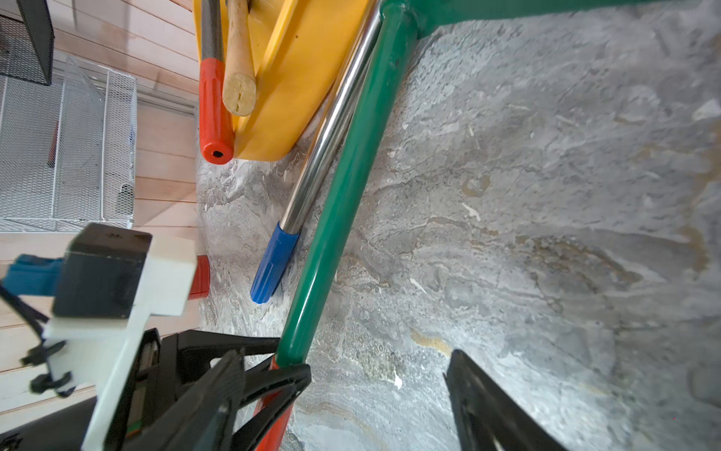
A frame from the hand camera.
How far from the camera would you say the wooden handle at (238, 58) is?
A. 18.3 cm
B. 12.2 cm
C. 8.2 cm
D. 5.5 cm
A
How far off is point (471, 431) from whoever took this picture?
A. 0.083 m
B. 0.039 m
A
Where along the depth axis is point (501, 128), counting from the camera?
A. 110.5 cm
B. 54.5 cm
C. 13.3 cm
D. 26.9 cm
C
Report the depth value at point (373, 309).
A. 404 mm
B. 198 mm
B
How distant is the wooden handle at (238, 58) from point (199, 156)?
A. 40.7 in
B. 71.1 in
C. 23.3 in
C
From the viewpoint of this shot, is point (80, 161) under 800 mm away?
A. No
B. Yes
B
